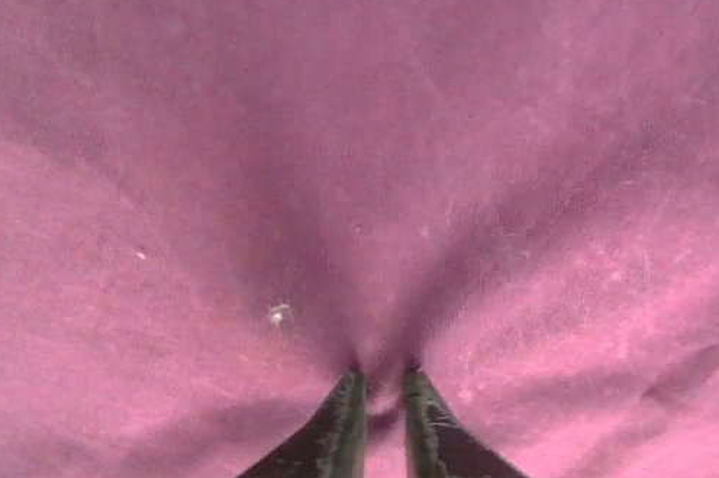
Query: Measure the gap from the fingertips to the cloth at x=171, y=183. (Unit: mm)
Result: approximately 66 mm
